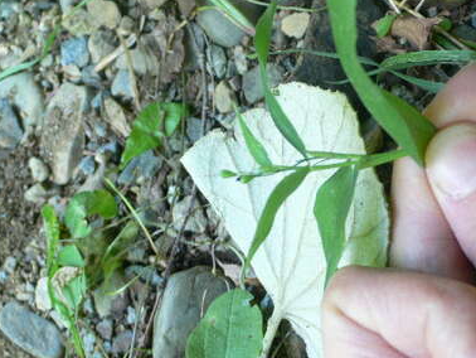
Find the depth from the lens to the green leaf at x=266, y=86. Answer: 0.239 m
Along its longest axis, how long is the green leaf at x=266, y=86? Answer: 0.032 m
